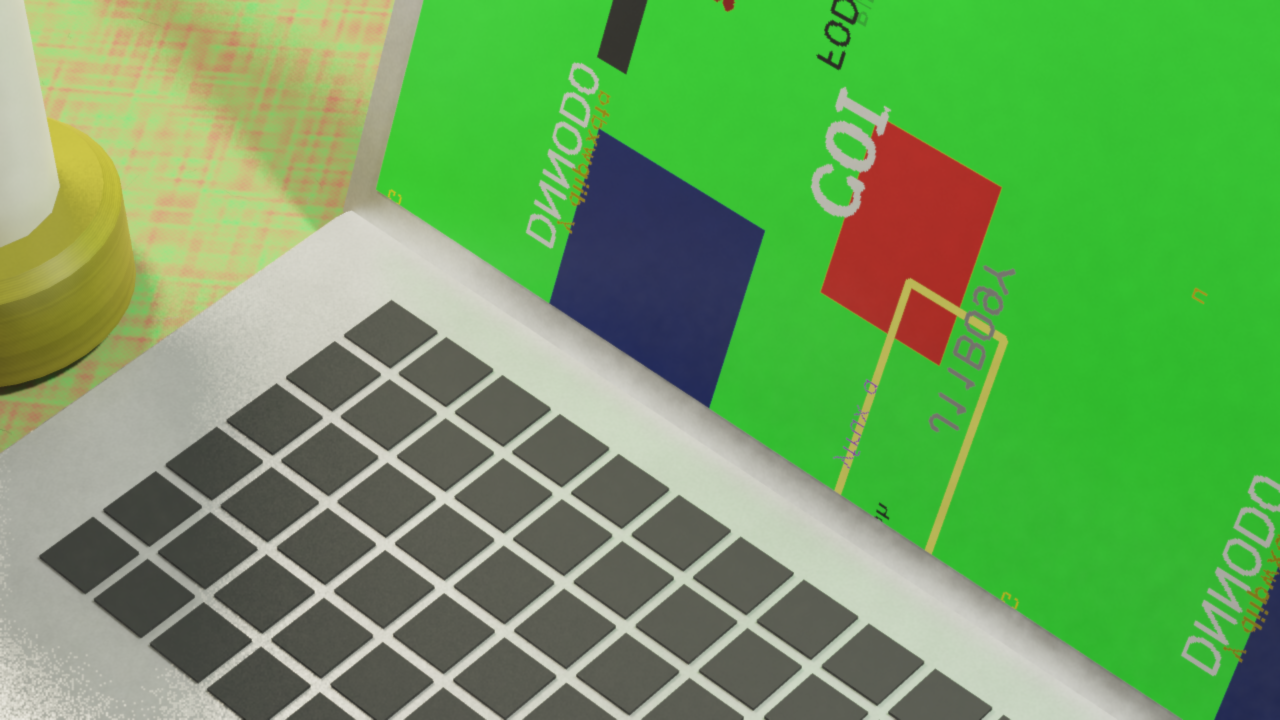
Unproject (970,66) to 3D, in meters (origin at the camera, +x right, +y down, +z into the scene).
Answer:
(0.070, -0.062, 0.701)

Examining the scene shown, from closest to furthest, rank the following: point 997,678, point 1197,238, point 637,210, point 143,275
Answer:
point 1197,238 < point 997,678 < point 637,210 < point 143,275

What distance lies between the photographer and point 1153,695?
70.5cm

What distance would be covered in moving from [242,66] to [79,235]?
4.37 inches

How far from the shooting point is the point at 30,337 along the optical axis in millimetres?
791

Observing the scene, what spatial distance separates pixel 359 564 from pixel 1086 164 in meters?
0.188

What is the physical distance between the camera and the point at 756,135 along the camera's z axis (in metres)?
0.742

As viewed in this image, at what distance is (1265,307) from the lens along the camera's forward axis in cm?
66.8

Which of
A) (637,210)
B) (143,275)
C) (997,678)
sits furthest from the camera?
(143,275)

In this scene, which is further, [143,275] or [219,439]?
[143,275]

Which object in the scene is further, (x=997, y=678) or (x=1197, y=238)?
(x=997, y=678)

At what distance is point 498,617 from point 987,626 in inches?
4.26

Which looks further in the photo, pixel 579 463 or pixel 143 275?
pixel 143 275

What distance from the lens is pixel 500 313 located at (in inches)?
31.60

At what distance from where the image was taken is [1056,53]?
687mm

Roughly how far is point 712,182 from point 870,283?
4.7 cm

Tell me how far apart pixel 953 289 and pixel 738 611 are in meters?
0.087

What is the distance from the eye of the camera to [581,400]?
782 mm

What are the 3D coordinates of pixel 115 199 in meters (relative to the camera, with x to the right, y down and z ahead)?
(-0.127, -0.039, 0.804)

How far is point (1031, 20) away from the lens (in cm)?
68.9

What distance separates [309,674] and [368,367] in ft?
0.305

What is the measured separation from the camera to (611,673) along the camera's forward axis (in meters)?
0.723

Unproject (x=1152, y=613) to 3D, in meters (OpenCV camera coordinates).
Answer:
(0.109, 0.054, 0.701)
